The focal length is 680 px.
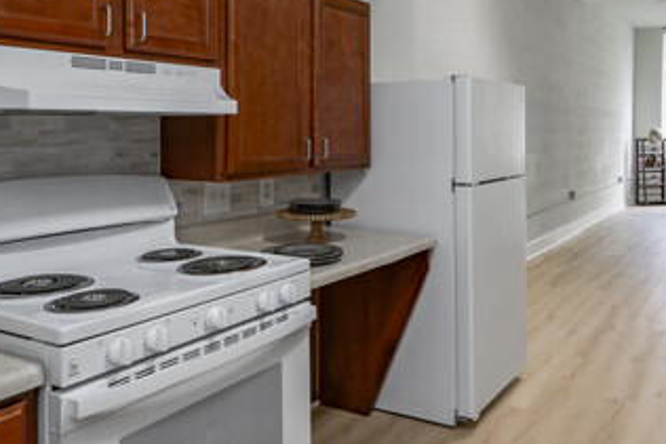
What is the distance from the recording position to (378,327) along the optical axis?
322cm

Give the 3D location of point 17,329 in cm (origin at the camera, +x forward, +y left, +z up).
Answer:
(159, 66, -22)

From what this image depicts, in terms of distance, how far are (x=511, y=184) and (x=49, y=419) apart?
93.5 inches

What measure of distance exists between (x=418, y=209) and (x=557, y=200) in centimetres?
451

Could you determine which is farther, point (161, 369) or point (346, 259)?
point (346, 259)

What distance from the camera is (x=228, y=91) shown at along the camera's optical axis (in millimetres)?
2381

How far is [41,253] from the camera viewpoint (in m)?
2.14

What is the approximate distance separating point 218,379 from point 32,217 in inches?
30.2

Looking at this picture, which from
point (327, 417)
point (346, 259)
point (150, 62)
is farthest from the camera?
point (327, 417)

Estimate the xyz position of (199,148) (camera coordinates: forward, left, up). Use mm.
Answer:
(2461, 463, 271)

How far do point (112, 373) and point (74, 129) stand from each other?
102 centimetres

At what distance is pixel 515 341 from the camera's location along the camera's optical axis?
3.44 metres

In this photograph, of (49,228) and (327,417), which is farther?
(327,417)

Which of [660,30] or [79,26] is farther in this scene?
[660,30]

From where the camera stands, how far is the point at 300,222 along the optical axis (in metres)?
3.21

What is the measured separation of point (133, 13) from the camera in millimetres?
2058

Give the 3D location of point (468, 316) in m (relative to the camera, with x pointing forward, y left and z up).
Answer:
(3.01, -0.61, -0.41)

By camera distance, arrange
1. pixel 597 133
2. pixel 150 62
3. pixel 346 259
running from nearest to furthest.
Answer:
pixel 150 62 < pixel 346 259 < pixel 597 133

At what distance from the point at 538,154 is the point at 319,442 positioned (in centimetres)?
428

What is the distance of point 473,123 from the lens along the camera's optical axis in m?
2.88

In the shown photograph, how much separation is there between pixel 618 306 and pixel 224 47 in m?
3.66

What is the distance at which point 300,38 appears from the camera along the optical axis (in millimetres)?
2684

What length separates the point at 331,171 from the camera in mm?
3041
